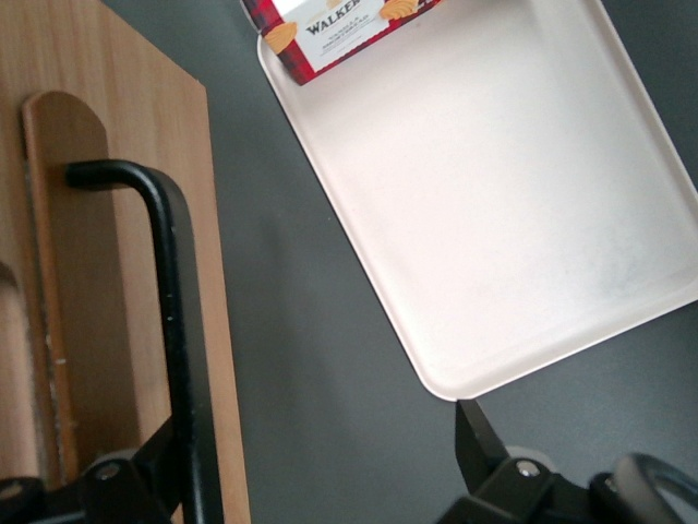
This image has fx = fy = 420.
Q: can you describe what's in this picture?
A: a wooden piece with a black handle sits beside a white tray on a dark grey surface, with a red and white walkers box at the top and black gripper parts along the bottom.
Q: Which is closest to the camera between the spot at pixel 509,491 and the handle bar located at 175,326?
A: The spot at pixel 509,491.
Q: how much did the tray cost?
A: can't tell from the photo
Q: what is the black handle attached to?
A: the light wooden piece on the left
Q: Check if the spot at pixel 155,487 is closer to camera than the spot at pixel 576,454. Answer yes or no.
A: Yes.
